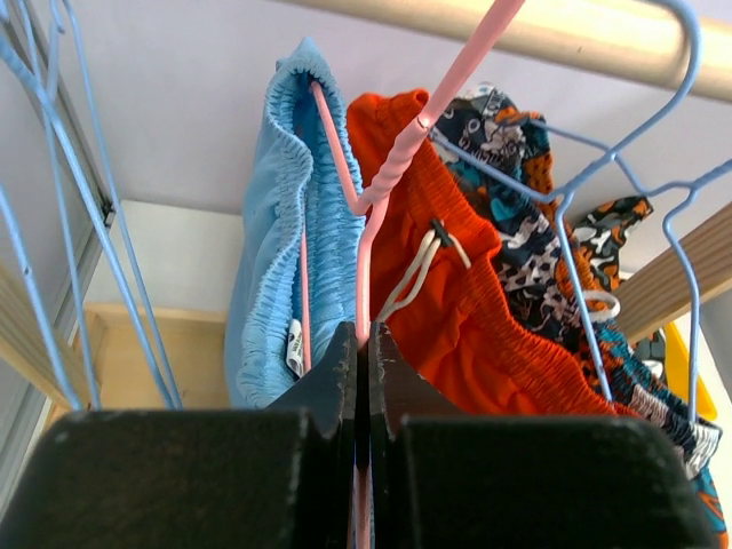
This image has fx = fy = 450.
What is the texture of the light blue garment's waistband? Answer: Gathered and ribbed
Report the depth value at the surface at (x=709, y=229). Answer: about 32.0 cm
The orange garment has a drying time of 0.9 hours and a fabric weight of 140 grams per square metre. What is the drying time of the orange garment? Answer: The orange garment's drying time is 0.9 hours.
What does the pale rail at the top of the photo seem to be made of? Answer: It seems to be made of wood.
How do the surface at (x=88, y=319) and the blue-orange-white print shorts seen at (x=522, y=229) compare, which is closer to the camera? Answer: the blue-orange-white print shorts seen at (x=522, y=229)
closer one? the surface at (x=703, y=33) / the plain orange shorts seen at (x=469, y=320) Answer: the surface at (x=703, y=33)
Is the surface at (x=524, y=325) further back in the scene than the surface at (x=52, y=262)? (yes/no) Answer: no
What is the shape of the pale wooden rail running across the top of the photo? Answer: Cylindrical
